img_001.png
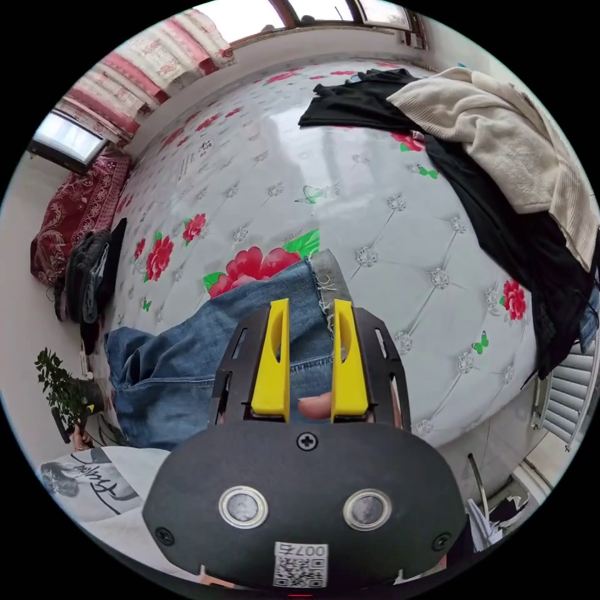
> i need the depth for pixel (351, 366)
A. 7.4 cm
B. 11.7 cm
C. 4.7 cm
A
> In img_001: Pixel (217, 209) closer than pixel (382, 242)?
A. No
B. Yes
A
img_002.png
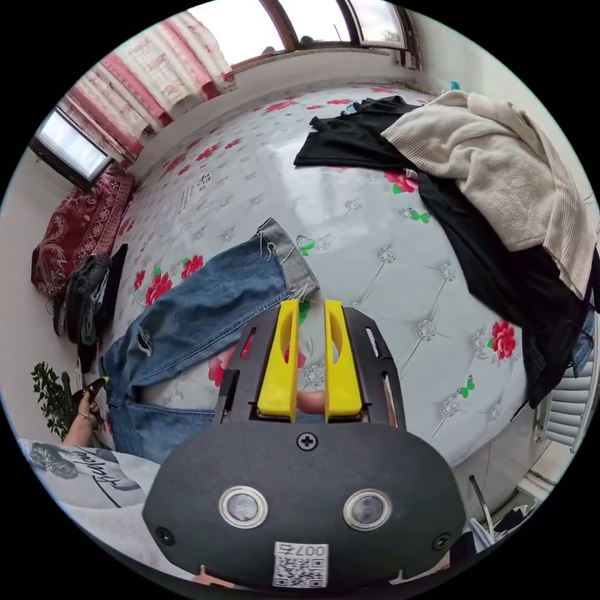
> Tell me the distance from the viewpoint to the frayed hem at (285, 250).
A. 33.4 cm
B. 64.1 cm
A
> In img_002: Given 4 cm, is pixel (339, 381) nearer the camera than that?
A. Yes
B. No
B
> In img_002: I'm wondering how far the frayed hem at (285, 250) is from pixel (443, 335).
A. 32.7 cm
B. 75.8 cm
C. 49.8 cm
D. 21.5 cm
A
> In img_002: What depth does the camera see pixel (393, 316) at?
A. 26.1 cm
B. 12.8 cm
A
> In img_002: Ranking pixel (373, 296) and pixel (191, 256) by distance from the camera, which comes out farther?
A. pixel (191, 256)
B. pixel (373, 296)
A
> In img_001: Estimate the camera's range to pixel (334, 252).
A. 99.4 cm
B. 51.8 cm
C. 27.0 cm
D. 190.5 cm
C
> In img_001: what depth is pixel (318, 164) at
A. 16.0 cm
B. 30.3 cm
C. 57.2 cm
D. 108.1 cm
B
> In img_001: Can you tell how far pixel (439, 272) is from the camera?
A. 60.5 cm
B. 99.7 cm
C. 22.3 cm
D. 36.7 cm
C
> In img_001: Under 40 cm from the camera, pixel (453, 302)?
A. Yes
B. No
A
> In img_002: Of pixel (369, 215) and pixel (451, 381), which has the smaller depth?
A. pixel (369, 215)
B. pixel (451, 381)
B
